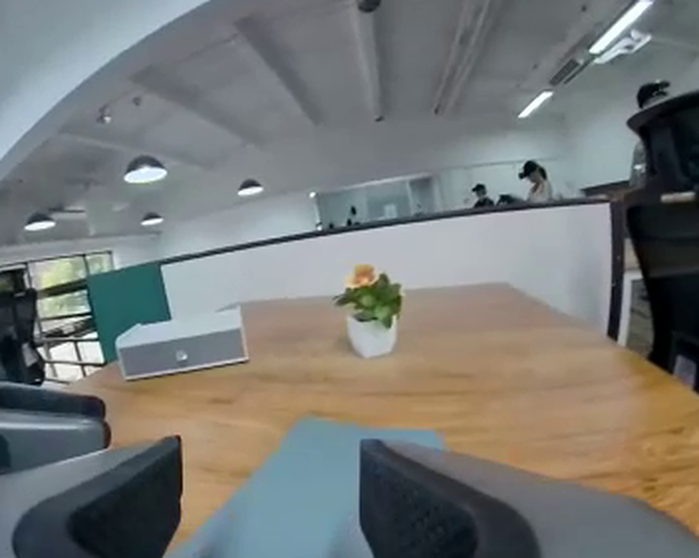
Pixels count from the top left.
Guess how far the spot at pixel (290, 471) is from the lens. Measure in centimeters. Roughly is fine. Estimated at 24 centimeters.
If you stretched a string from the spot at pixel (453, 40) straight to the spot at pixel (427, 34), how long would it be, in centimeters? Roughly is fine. Just about 41 centimeters.
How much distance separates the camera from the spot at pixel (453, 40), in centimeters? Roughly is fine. Approximately 363 centimeters.
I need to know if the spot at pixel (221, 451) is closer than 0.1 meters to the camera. No
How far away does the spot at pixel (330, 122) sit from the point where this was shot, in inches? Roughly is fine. 219 inches.
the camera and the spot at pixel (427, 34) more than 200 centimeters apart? Yes
